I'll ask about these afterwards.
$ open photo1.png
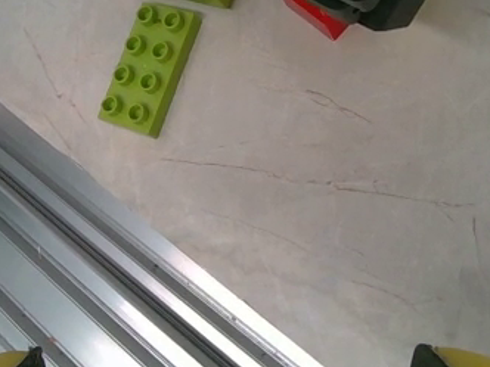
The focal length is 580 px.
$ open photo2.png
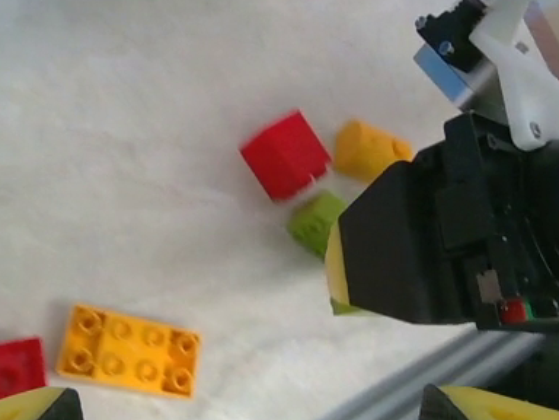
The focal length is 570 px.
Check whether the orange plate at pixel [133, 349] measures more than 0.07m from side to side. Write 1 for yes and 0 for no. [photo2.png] 0
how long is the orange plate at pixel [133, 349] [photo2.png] 0.063m.
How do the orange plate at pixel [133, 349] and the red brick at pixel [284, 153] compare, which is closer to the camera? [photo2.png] The orange plate.
